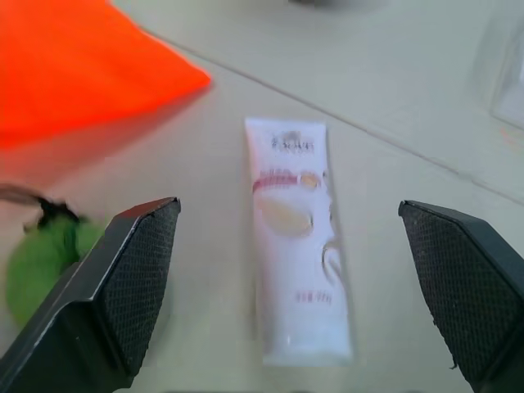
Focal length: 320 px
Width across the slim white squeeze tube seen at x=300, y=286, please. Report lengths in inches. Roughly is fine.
I'd put it at 2 inches.
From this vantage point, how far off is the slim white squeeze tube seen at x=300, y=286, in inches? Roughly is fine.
6 inches from the camera.
